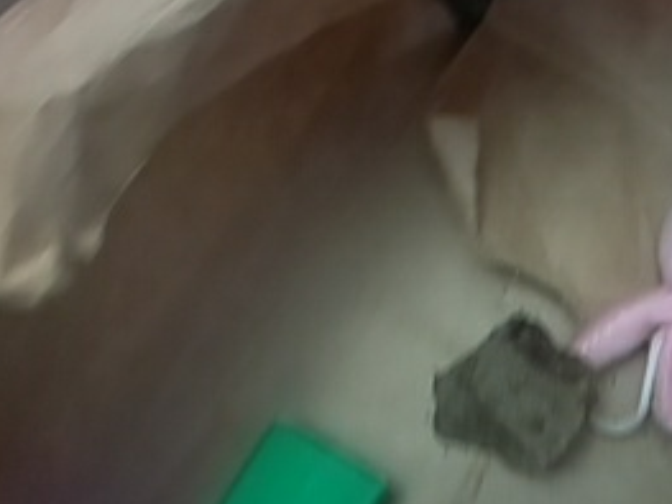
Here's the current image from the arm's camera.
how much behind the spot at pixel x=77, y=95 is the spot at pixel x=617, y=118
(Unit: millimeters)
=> The spot at pixel x=617, y=118 is farther by 97mm.
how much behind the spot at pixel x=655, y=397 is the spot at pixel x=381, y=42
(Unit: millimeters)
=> The spot at pixel x=381, y=42 is farther by 40mm.
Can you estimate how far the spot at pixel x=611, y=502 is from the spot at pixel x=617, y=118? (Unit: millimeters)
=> About 96mm, straight-line.
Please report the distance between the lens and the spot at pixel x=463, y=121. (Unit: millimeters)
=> Around 195mm.
